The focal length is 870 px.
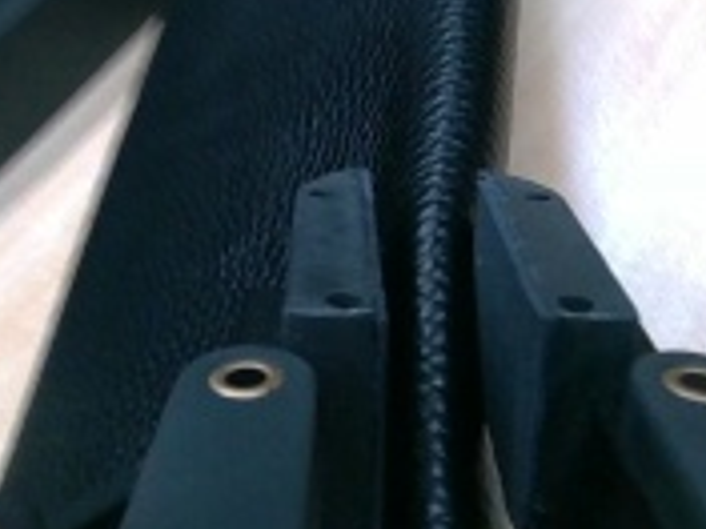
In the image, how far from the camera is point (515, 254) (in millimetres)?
86

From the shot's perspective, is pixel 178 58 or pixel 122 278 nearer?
pixel 122 278

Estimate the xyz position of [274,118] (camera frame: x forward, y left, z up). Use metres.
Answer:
(0.161, 0.015, 0.028)

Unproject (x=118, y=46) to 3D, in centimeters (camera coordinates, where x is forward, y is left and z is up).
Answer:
(22.9, 6.3, 5.9)

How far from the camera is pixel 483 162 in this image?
0.388 feet

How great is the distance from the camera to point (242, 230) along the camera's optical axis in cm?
14.3

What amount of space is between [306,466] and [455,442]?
3.2 cm

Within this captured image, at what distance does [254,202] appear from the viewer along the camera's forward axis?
0.146 m

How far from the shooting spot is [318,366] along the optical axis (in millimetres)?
79

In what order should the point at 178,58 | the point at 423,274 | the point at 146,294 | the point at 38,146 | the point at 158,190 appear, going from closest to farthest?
the point at 423,274 → the point at 146,294 → the point at 158,190 → the point at 178,58 → the point at 38,146

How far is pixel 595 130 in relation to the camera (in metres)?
0.170

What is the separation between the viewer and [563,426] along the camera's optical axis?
7.9 cm

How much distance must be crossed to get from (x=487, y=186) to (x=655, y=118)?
79mm

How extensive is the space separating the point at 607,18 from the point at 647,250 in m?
0.060

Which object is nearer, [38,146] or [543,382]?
[543,382]

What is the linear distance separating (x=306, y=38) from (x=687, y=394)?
11.9 cm

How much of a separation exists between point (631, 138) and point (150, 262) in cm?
9.3

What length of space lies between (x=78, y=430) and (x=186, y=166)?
2.27 inches

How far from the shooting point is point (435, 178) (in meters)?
0.114

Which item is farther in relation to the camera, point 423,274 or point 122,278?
point 122,278

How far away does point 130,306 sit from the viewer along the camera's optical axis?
0.149m

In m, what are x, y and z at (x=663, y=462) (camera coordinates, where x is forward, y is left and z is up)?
(0.065, -0.023, -0.014)

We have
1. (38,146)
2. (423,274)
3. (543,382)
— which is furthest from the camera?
(38,146)
